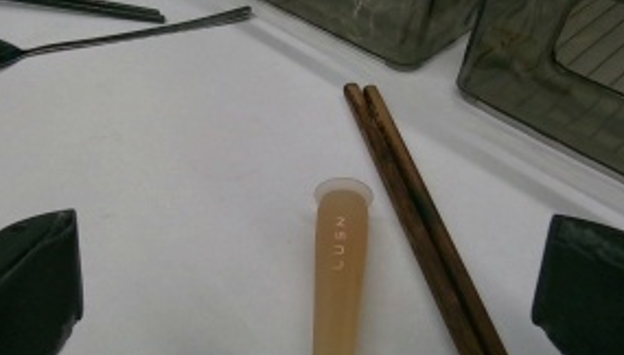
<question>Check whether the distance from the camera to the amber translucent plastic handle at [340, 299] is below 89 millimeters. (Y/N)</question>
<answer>N.</answer>
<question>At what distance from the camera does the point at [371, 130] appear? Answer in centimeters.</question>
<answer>20.9 centimeters.</answer>
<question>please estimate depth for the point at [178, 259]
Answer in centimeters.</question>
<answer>16.7 centimeters.</answer>
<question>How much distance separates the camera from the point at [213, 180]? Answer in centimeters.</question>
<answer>19.2 centimeters.</answer>
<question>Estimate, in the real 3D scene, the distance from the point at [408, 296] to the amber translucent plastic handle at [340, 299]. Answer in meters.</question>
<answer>0.028 meters.</answer>
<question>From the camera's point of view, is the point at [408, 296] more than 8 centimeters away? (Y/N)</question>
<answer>Y.</answer>
